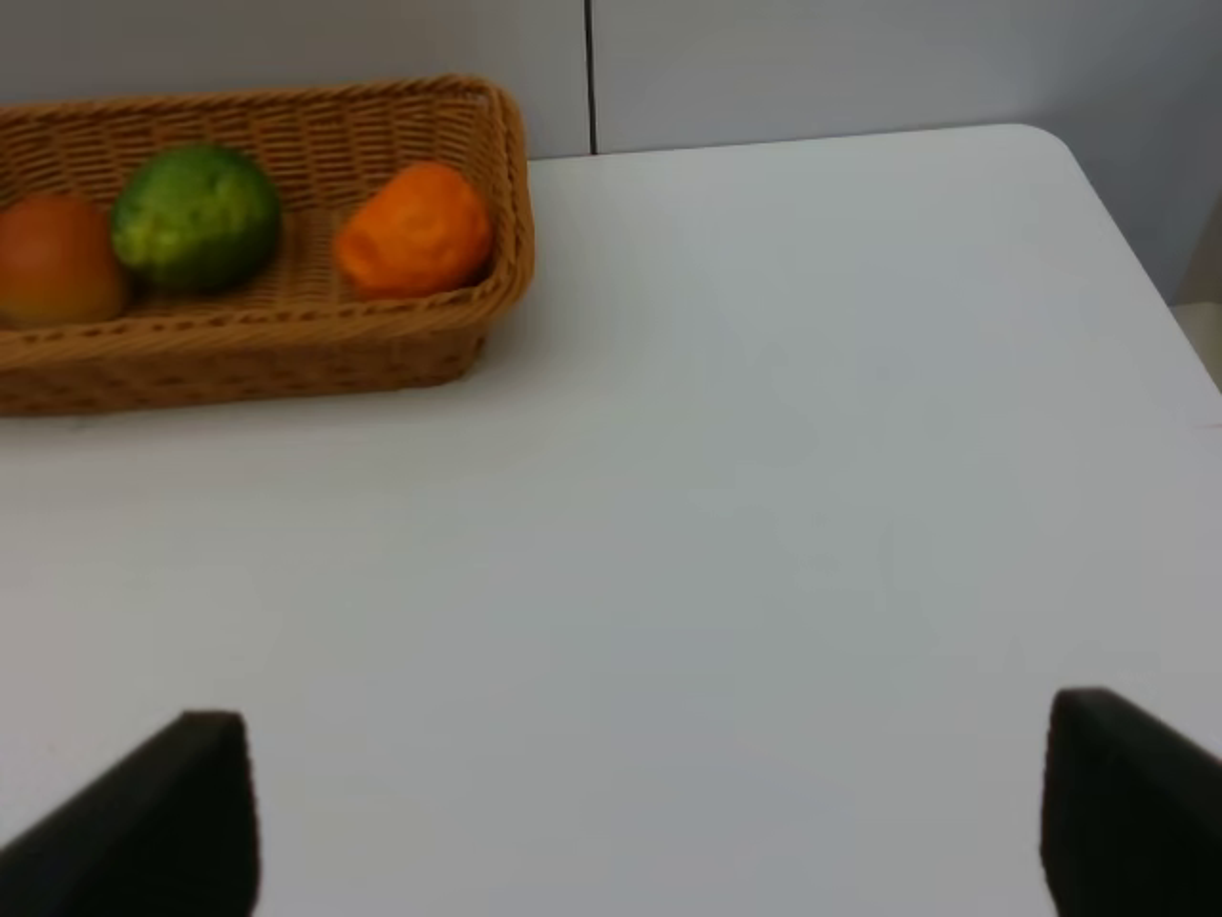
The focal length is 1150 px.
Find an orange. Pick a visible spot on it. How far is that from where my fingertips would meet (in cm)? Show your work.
Where the fingertips would meet: pixel (651, 762), depth ≈ 12.0 cm
Orange: pixel (417, 239), depth ≈ 51.4 cm
Ahead = object depth − fingertip depth = 51.4 − 12.0 = 39.4 cm
Right of the fingertips ≈ -8.9 cm
Down from the fingertips ≈ -13.2 cm
Distance = √(ahead² + right² + down²) = √(39.4² + (-8.9)² + (-13.2)²) = 42.5 cm
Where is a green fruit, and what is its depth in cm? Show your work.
Pixel: (197, 214)
Edge pixels: (195, 146), (195, 291)
Apparent size = 291 − 146 = 145 px
Real size ≈ 7.0 cm
Depth = focal length × real size ÷ apparent size = 1150 × 7.0 ÷ 145 = 55.5 cm
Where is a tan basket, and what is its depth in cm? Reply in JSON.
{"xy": [294, 333], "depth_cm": 48.6}
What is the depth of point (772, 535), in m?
0.488
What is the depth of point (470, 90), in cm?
61.8
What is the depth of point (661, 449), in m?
0.525
